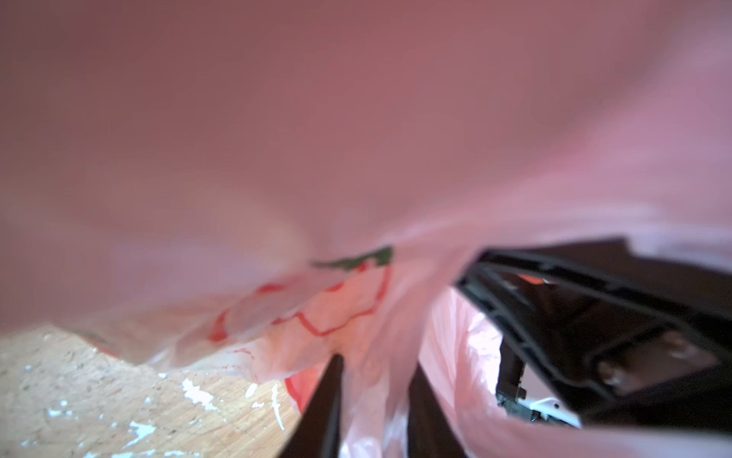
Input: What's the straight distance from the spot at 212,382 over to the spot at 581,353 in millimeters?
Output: 229 millimetres.
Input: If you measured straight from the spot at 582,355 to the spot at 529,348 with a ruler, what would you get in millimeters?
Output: 16 millimetres.
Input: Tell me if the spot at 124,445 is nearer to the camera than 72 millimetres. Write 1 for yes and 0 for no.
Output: 0
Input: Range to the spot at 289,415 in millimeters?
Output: 248 millimetres.
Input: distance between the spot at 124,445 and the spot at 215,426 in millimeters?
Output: 54 millimetres.
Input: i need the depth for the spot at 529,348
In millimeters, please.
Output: 91 millimetres.
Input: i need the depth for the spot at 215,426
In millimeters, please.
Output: 198 millimetres.
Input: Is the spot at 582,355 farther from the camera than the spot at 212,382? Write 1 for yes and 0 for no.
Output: 0
